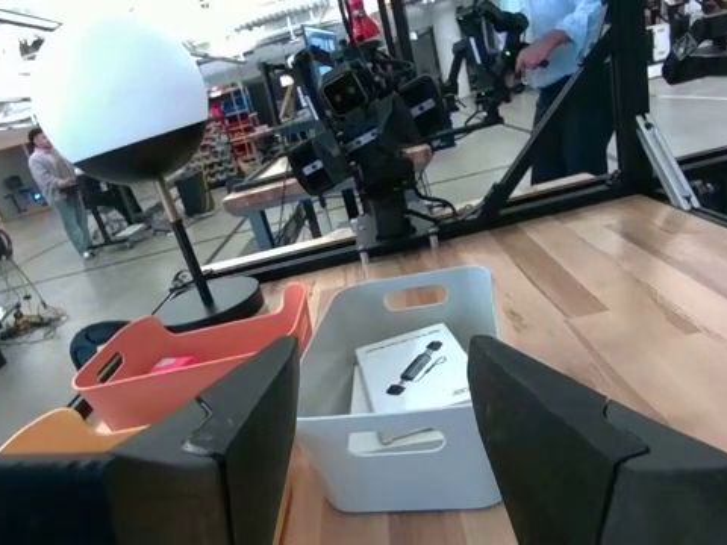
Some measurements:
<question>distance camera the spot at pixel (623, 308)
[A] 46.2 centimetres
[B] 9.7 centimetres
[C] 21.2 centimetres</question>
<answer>A</answer>
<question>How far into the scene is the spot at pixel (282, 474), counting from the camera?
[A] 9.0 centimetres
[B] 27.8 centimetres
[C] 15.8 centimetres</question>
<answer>A</answer>
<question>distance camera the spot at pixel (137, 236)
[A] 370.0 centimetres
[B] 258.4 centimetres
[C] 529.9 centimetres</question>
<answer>C</answer>
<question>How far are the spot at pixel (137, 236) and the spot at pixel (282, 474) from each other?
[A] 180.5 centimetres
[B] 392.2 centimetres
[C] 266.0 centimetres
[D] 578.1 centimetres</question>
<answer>D</answer>
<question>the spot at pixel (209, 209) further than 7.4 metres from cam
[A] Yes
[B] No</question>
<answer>B</answer>
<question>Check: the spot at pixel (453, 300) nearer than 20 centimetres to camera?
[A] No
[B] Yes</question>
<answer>A</answer>
